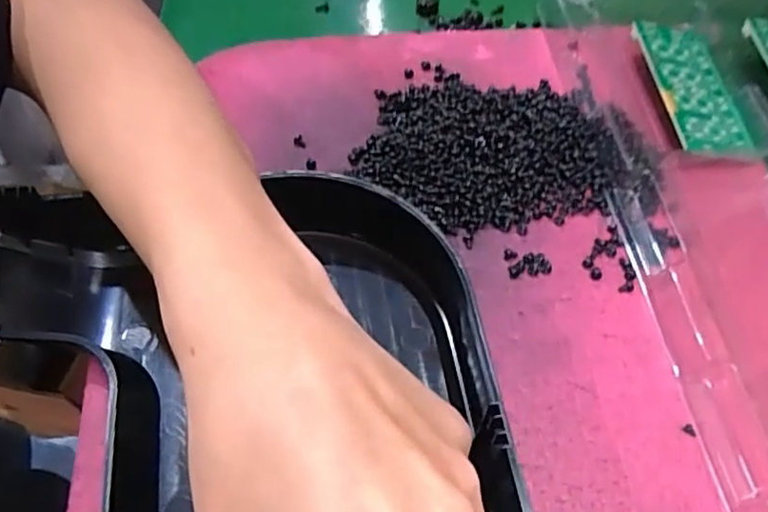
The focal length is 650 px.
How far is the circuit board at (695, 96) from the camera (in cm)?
35.5
